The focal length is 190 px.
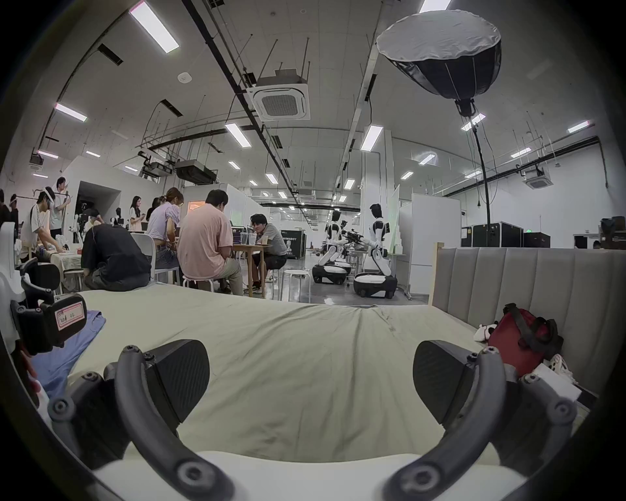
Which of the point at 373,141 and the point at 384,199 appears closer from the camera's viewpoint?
the point at 373,141

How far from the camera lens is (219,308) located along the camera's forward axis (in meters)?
0.735

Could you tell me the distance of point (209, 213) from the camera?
1392 millimetres

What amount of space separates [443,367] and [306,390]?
362 millimetres

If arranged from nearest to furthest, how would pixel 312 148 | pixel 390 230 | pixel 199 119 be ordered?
pixel 390 230 < pixel 199 119 < pixel 312 148

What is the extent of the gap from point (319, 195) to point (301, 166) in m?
1.555

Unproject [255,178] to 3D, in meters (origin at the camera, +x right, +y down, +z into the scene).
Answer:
(-2.625, -3.255, 7.757)

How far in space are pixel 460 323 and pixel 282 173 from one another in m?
7.445

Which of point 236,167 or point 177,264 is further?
point 236,167

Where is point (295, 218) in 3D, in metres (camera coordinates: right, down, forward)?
(-0.787, -1.470, 8.225)

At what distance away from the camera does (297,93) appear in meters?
2.298

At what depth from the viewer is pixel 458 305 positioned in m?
0.687

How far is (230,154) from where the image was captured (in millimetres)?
6352

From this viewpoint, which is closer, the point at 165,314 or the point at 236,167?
the point at 165,314

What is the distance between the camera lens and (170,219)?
1.392 metres

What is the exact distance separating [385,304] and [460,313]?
1.867 m

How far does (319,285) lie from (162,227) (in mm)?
2898

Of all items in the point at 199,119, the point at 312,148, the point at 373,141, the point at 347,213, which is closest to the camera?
the point at 373,141

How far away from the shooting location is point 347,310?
867mm

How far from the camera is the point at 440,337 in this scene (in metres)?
0.538

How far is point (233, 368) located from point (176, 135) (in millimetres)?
8151

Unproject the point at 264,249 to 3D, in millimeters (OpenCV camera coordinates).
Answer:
(-681, -24, 2531)

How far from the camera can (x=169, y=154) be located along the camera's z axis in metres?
5.054
